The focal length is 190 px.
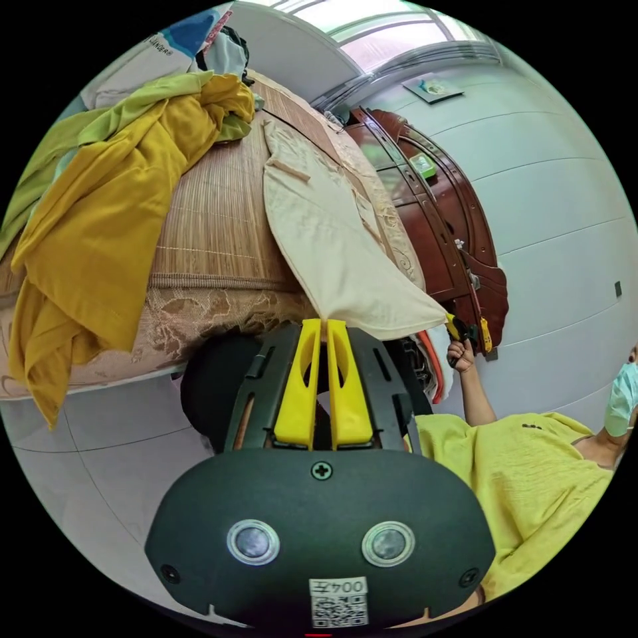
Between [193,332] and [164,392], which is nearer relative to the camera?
[193,332]

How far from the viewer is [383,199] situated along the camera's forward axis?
1148 millimetres

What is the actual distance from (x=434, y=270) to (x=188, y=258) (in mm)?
1350

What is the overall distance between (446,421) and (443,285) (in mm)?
993

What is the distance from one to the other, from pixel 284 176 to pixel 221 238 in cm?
29.9

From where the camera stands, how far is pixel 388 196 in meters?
1.173

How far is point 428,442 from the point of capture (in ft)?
1.135

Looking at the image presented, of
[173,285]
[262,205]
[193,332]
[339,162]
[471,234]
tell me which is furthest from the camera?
[471,234]

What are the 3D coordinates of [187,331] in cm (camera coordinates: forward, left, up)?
(22.2, 18.8, -1.1)

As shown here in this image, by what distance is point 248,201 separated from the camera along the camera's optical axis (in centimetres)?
32.3

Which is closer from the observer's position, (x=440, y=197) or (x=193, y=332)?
(x=193, y=332)

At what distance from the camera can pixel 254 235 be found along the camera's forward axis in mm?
311

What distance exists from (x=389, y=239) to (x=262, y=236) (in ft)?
3.296

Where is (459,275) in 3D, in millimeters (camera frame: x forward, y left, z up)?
(1064, -950, 333)

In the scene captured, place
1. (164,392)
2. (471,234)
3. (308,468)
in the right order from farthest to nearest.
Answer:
1. (471,234)
2. (164,392)
3. (308,468)

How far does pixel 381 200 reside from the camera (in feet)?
3.742

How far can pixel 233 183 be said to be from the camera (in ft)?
0.990

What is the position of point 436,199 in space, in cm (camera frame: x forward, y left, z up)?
(117.2, -95.0, 102.5)

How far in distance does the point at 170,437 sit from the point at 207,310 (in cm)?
69.7

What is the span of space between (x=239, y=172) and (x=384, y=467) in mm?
521

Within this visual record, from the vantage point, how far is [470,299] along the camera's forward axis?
1.059 m

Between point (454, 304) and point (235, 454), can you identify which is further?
point (454, 304)

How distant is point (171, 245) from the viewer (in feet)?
0.632
